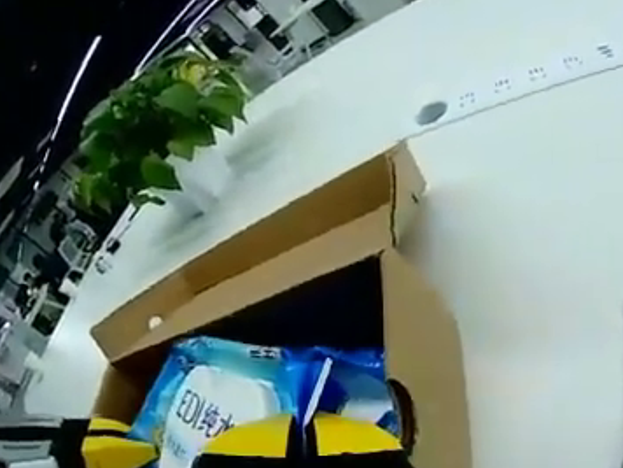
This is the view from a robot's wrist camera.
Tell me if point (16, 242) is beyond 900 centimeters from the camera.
nope

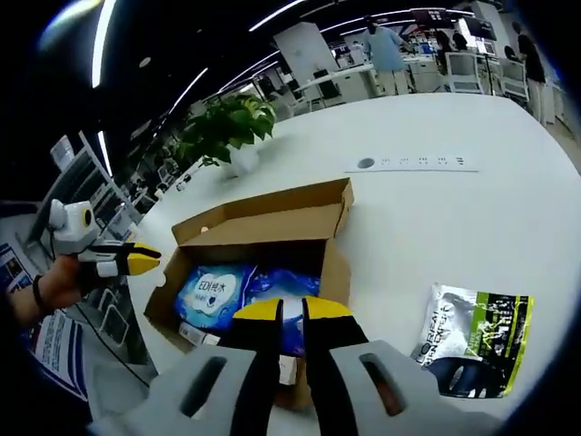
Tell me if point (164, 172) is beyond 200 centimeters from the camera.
yep

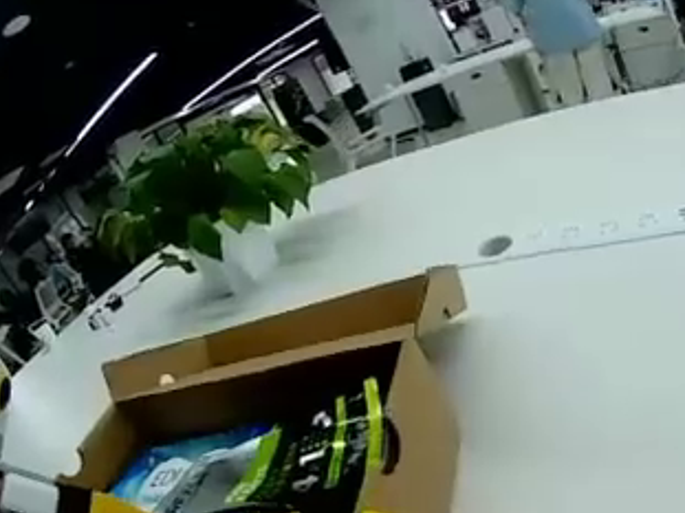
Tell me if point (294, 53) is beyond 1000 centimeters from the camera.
nope

